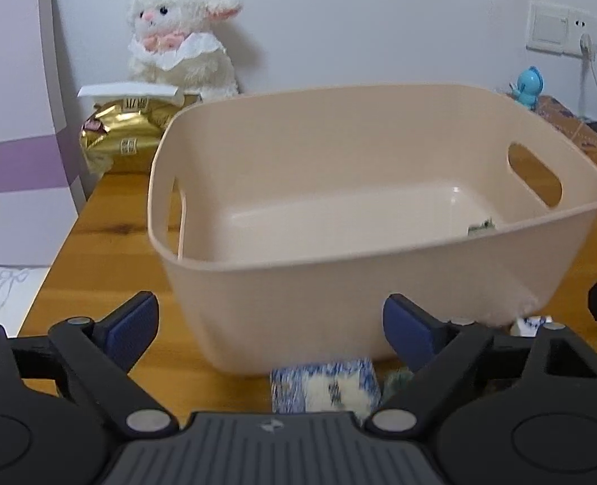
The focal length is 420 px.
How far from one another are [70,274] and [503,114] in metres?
0.421

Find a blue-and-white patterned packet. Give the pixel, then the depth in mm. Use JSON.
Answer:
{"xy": [324, 384], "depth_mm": 244}

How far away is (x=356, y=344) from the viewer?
0.823ft

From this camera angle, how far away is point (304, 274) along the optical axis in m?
0.195

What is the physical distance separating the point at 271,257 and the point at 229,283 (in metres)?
0.163

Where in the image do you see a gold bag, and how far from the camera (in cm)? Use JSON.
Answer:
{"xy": [125, 135], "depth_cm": 44.6}

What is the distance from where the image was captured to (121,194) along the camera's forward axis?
436 mm

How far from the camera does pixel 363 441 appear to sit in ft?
0.195

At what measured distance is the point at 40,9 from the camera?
46.1 cm

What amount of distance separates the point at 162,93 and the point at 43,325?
0.266 meters

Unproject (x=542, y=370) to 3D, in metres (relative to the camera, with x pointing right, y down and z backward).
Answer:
(0.050, 0.027, -0.073)

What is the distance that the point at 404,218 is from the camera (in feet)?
1.281

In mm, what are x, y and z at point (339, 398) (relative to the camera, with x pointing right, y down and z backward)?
(25, 92, -236)

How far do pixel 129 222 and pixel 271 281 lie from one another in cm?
25.9

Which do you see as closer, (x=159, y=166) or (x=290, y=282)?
(x=290, y=282)

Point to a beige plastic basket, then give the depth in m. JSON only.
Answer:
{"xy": [384, 281], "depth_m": 0.207}

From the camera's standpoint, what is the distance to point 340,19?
22.43 inches

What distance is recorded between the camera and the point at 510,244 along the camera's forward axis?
0.679ft

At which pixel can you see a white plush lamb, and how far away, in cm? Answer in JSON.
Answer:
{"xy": [182, 35], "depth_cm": 47.3}

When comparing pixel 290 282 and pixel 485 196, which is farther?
pixel 485 196

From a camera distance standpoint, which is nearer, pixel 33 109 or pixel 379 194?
pixel 379 194

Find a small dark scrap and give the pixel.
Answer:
(481, 227)
